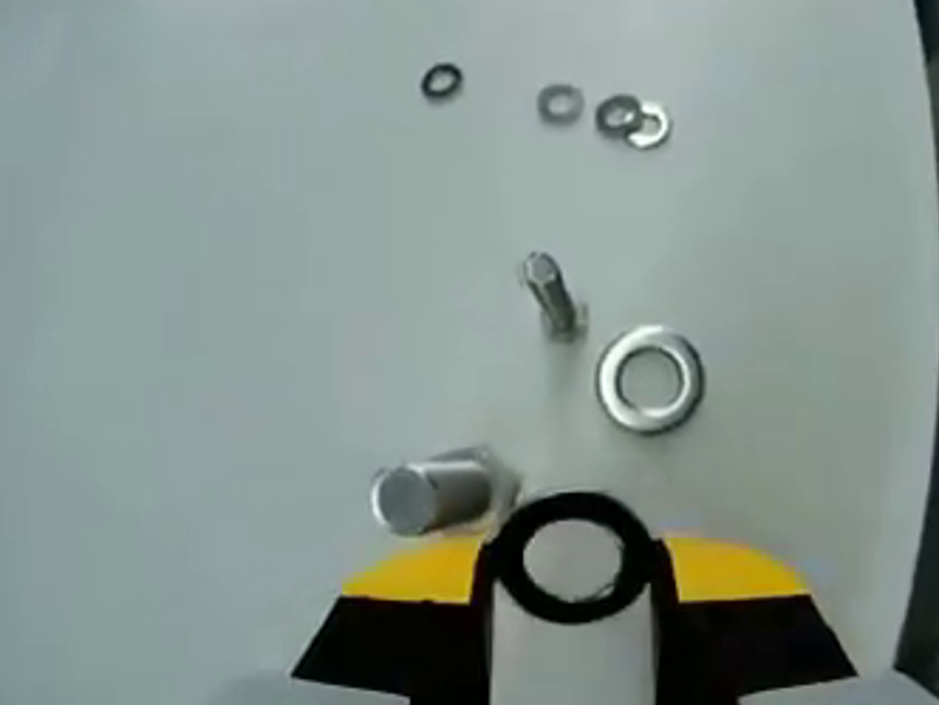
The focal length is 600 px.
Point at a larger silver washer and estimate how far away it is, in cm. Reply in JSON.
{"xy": [651, 338], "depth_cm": 20.8}
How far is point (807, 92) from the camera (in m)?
0.232
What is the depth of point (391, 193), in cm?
23.9
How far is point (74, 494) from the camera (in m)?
0.214
